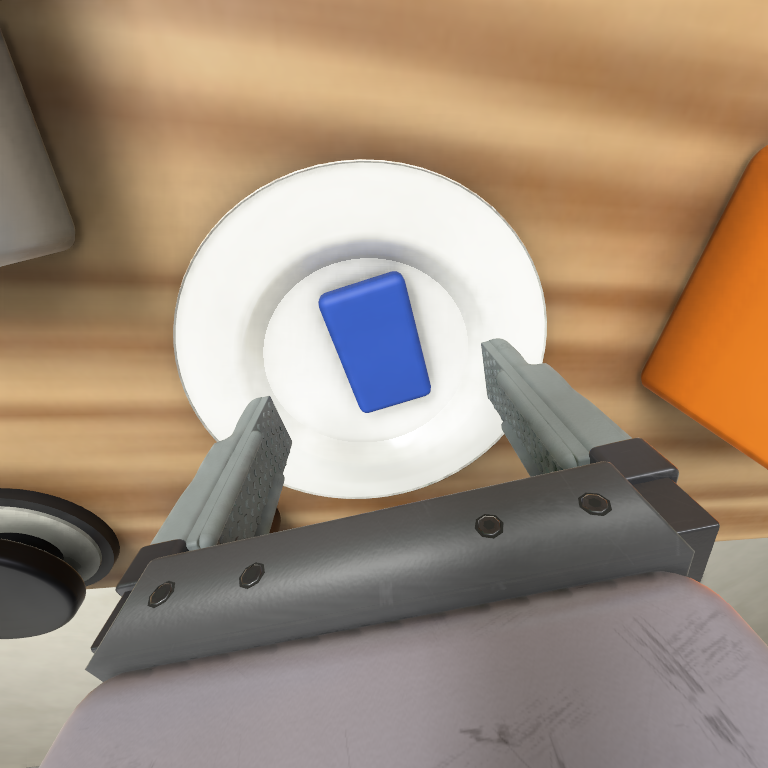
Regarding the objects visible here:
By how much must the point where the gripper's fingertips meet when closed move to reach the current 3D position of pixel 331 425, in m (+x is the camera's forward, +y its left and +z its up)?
(0.065, 0.033, -0.022)

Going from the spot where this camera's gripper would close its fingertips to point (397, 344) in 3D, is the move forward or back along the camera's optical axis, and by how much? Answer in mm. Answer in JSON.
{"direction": "forward", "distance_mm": 25}

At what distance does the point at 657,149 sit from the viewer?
0.161 meters

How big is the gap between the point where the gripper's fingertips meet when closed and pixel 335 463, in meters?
0.089

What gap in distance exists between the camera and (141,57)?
0.126 metres

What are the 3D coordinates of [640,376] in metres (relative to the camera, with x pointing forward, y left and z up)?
(0.232, -0.178, 0.005)

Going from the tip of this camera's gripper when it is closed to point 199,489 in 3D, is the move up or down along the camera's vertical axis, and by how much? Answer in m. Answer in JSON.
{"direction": "down", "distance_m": 0.027}

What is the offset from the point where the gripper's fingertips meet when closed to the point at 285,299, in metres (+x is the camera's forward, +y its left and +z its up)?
(0.019, 0.049, 0.049)

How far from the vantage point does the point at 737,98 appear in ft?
0.505

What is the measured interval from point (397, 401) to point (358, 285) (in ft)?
0.231

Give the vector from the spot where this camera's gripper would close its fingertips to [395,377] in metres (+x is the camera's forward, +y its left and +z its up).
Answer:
(0.035, -0.008, 0.009)

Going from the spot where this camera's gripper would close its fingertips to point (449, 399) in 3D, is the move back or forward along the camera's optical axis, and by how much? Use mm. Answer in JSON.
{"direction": "forward", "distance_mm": 64}

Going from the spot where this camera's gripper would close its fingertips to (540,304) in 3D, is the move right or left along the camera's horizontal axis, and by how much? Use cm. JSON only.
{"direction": "right", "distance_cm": 8.4}

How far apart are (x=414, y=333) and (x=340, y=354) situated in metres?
0.041

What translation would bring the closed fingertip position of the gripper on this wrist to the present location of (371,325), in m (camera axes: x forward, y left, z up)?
(0.018, 0.005, 0.035)

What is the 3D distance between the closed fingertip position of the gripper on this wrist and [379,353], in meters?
0.034

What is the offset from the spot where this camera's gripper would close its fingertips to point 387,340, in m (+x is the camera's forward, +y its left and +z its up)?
(0.023, -0.003, 0.028)

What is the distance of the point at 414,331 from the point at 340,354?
0.041 m

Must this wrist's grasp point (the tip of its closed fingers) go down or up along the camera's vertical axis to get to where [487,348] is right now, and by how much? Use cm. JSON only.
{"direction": "up", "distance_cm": 2.0}

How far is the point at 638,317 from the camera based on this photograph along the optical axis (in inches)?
8.18
